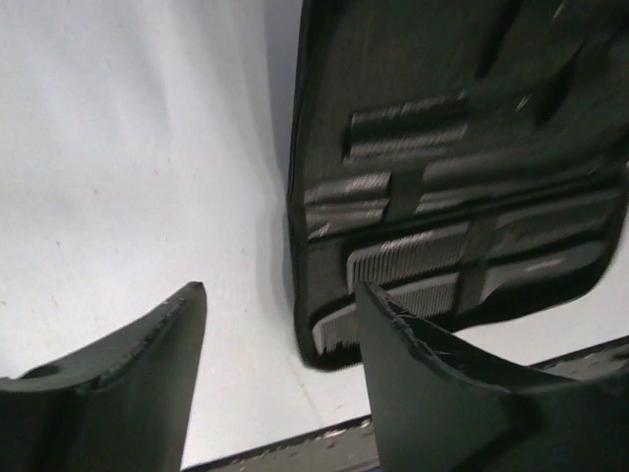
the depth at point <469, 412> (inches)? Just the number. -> 2.4
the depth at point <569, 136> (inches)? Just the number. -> 9.4
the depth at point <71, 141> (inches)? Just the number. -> 6.1
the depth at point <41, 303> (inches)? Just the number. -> 7.0
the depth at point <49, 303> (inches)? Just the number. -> 7.1
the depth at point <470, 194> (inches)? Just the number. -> 9.1
